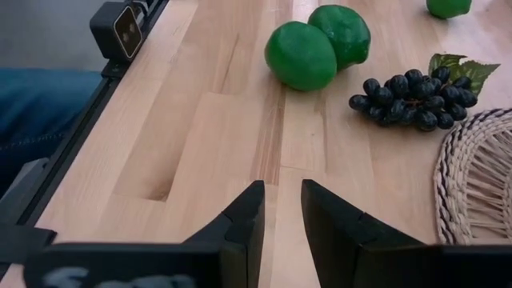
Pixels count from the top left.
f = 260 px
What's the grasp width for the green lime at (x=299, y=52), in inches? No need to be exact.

3 inches

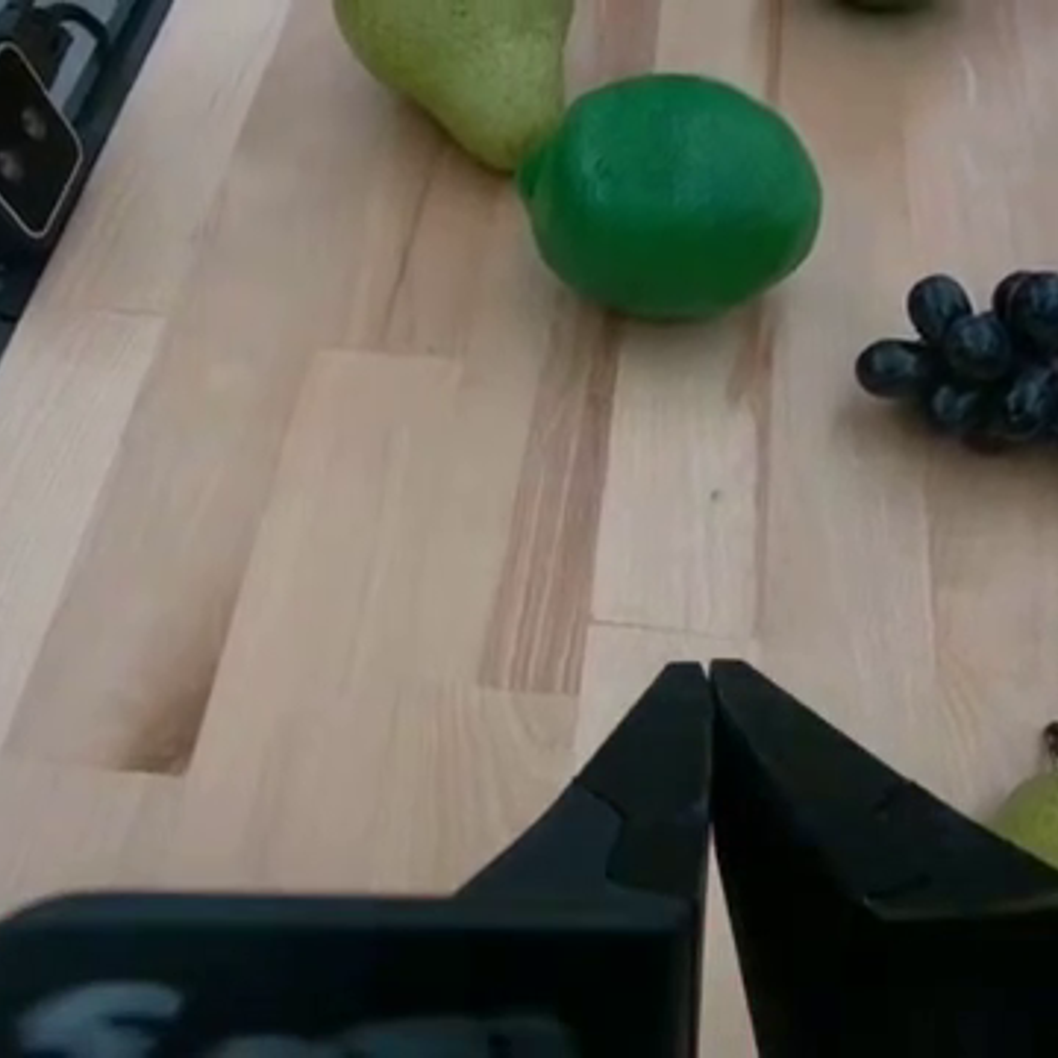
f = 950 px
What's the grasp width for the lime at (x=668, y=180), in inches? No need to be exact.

3 inches

